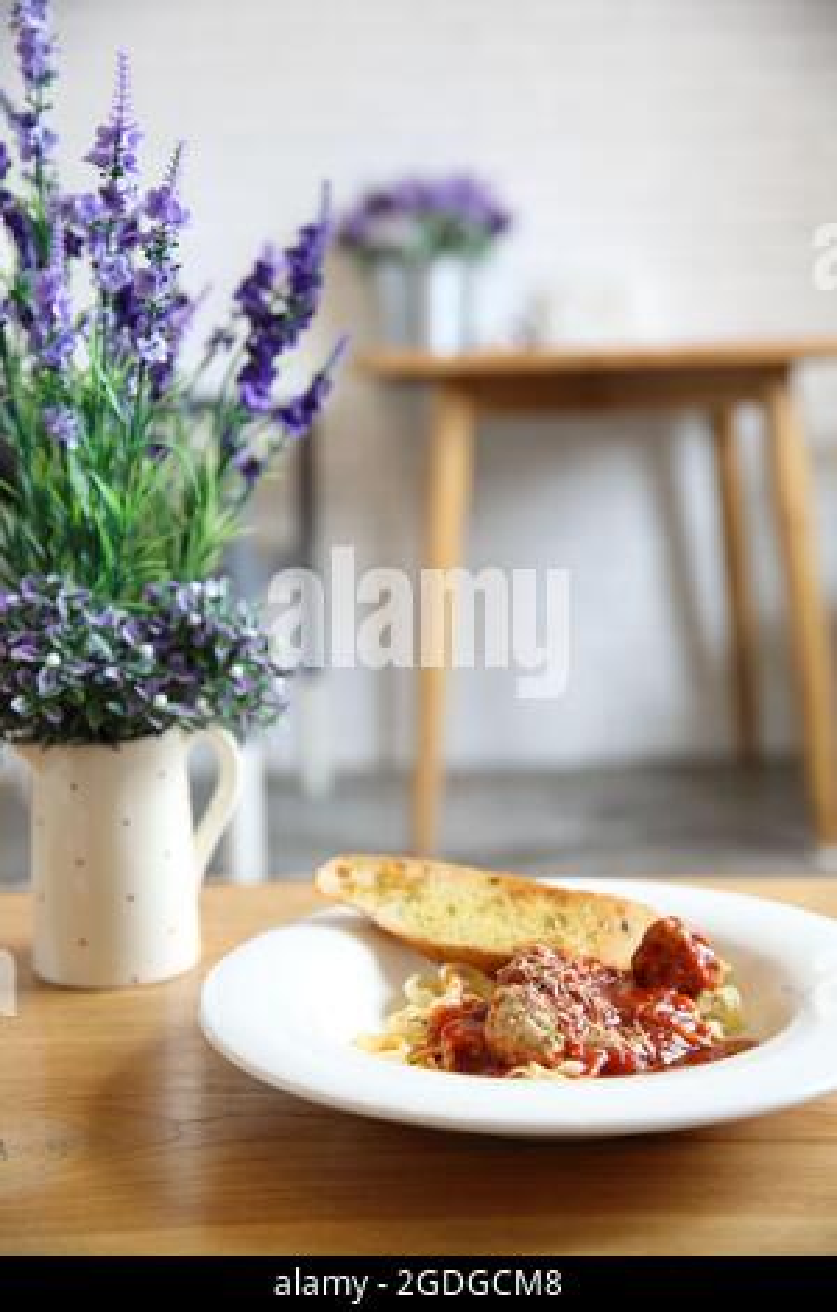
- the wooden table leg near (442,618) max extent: 0.57 metres
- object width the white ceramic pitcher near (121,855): 0.09 metres
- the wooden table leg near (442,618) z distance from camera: 3.17 metres
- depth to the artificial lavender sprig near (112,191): 1.21 metres
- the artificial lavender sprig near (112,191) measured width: 0.03 metres
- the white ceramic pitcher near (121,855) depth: 1.33 metres
